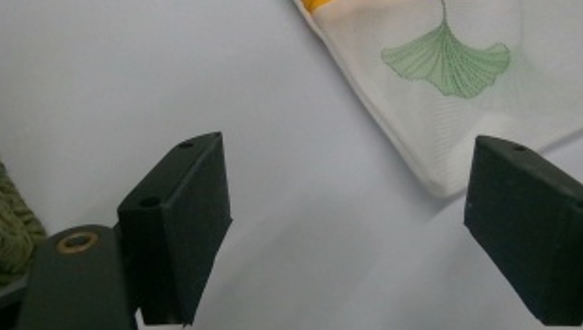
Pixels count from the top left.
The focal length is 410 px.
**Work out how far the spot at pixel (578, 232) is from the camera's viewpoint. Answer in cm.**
6.9 cm

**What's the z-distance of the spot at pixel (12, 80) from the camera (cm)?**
15.8 cm

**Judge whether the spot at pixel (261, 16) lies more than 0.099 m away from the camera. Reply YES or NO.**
YES

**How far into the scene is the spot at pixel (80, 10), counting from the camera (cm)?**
17.3 cm

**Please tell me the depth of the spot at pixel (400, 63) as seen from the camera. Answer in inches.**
6.2 in

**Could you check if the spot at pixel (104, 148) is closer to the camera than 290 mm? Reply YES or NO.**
YES

